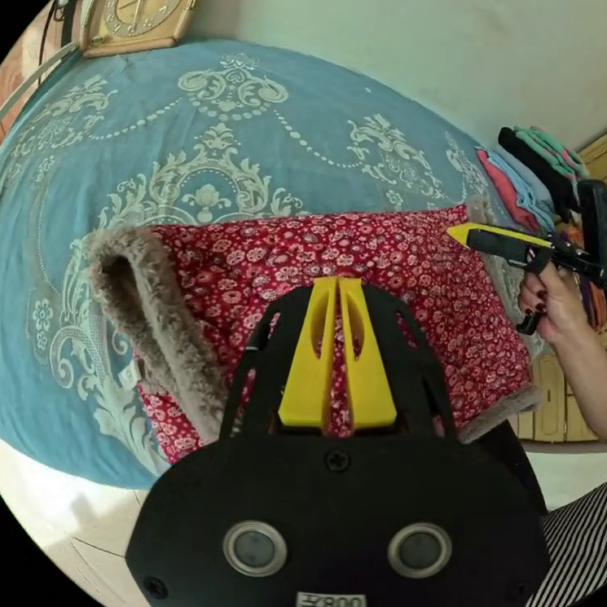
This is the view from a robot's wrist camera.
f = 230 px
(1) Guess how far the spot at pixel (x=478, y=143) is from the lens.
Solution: 0.783m
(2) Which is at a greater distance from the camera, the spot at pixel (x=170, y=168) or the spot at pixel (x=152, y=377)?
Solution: the spot at pixel (x=170, y=168)
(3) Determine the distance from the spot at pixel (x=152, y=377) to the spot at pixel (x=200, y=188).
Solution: 0.265m
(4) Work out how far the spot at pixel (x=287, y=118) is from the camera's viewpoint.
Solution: 0.389m
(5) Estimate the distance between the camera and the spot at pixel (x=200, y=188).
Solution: 0.303m
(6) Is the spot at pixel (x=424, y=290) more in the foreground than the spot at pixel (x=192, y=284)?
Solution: no
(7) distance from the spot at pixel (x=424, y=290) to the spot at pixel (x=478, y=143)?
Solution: 1.221m
